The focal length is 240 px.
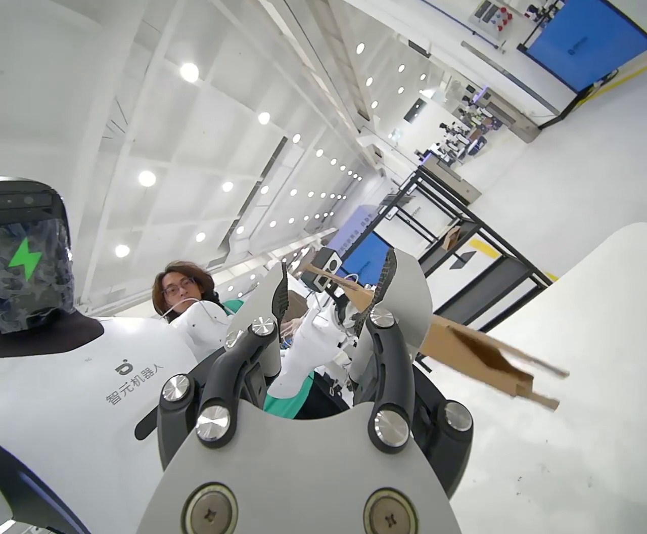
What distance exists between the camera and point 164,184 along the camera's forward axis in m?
3.600

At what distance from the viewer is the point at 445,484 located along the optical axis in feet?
0.193

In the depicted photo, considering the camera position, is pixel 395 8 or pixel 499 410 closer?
pixel 499 410

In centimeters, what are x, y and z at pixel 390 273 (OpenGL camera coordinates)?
(3.8, -0.3, -10.9)

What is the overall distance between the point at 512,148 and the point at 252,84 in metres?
4.322

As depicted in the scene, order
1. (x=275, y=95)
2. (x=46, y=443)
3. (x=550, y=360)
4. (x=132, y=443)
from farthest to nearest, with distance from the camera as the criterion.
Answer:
(x=275, y=95)
(x=550, y=360)
(x=132, y=443)
(x=46, y=443)

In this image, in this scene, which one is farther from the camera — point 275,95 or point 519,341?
point 275,95

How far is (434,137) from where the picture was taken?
497.4cm

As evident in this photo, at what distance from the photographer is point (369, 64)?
456.2 centimetres

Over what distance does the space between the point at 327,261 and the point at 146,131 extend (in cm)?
375.7

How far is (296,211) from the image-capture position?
21.090ft

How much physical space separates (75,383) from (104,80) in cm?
332.6

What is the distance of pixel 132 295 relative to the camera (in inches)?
174.56

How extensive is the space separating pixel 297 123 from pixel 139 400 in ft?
18.022

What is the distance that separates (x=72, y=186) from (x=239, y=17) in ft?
9.684

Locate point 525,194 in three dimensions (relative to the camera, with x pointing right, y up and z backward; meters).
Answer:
(2.343, 0.789, -2.396)

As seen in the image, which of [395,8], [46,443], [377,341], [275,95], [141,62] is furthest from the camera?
[275,95]

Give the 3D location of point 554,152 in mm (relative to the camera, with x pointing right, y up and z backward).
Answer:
(2750, 1287, -2394)

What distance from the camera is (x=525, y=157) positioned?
3.032 meters

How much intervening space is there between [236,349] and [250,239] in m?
6.137

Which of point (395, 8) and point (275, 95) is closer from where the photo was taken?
point (395, 8)

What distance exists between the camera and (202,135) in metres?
3.603

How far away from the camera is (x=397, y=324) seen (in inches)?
3.39
